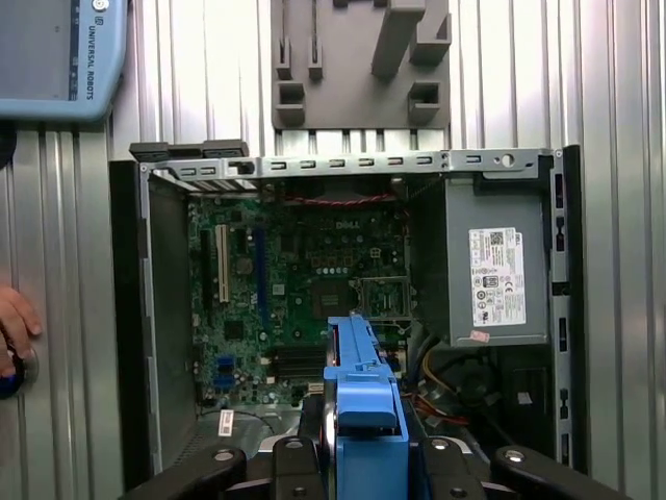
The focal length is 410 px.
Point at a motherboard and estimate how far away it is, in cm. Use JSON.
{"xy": [276, 268], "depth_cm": 46.4}
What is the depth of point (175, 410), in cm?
39.1
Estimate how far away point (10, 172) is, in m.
0.480
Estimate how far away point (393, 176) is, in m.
0.322
